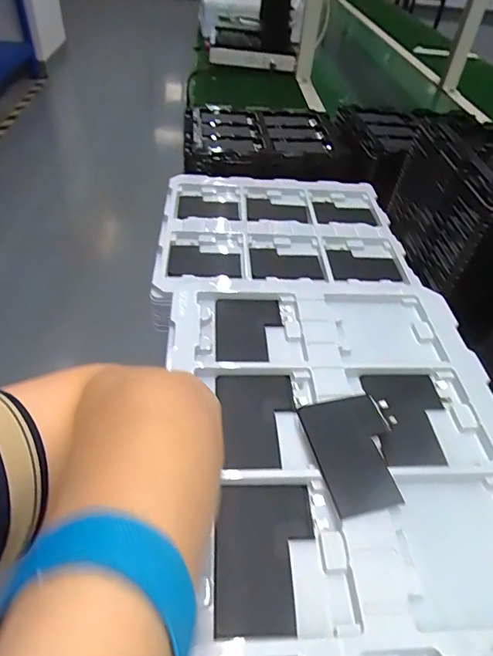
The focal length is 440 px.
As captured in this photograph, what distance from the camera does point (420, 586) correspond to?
268 mm

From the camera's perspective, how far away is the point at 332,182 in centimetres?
70.8

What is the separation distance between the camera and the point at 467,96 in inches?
52.89

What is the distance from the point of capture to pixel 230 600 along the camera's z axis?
10.14 inches

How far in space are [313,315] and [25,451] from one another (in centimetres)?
29.3

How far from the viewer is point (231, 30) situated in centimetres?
139.8

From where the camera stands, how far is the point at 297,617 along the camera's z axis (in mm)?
252

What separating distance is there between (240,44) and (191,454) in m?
1.564

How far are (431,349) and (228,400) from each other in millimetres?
200

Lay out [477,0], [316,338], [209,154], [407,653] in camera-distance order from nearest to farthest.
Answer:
1. [407,653]
2. [316,338]
3. [209,154]
4. [477,0]

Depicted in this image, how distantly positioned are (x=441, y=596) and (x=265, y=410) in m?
0.166

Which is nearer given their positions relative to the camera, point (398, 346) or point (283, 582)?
point (283, 582)

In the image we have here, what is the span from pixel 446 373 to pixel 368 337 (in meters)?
0.075

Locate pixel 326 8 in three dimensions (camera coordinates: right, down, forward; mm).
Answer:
(228, -913, 1258)

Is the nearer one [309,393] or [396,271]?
[309,393]

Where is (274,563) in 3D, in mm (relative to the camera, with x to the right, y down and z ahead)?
(17, 146, 274)

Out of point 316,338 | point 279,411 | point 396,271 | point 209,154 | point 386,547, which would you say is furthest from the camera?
point 209,154

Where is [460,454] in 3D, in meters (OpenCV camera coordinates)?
(0.164, 0.097, 0.337)

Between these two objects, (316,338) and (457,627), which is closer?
(457,627)

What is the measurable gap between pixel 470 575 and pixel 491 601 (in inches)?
0.64

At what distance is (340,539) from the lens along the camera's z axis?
0.283 m

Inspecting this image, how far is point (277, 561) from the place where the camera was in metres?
0.274

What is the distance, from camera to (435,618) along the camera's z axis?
25.5 cm
